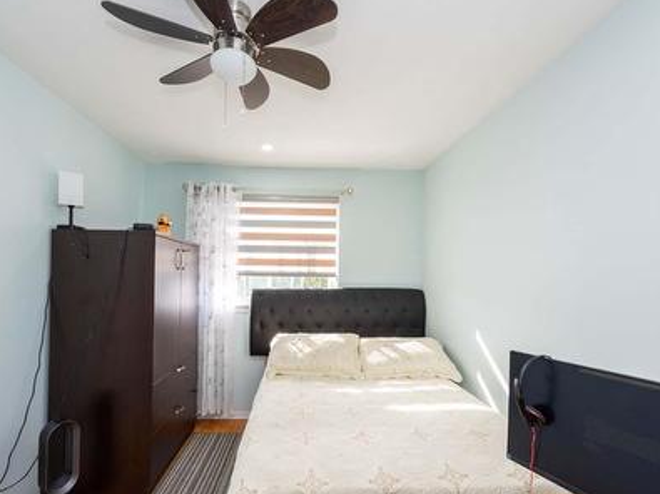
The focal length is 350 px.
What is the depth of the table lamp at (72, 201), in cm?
206.8
